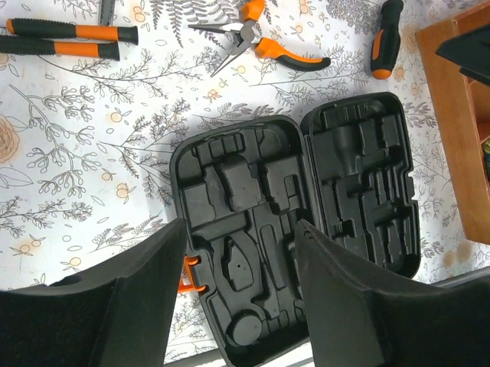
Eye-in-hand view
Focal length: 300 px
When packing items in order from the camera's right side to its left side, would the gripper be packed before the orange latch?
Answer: yes
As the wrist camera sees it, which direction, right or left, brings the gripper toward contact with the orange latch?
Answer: left
